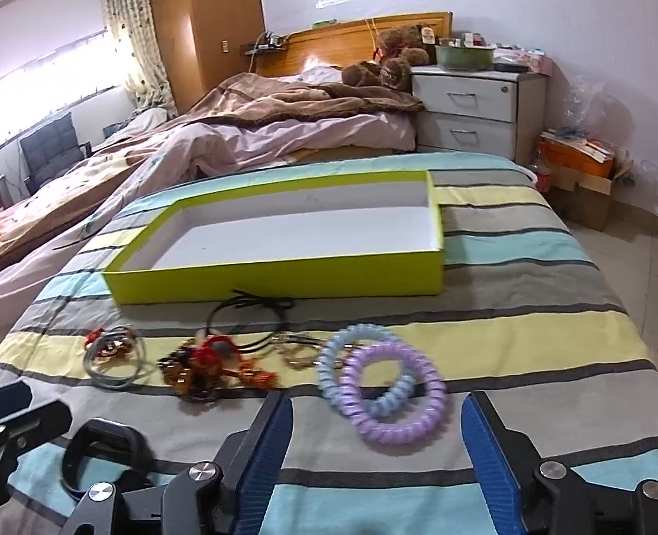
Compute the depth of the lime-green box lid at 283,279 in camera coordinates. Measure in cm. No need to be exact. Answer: 24cm
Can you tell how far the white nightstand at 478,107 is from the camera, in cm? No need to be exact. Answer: 107cm
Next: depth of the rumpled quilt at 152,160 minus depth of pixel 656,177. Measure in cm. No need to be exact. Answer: -24cm
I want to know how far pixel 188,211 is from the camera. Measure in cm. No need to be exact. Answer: 40cm
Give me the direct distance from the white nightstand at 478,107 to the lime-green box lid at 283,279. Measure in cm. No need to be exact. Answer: 112cm
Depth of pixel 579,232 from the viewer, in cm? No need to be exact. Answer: 116cm
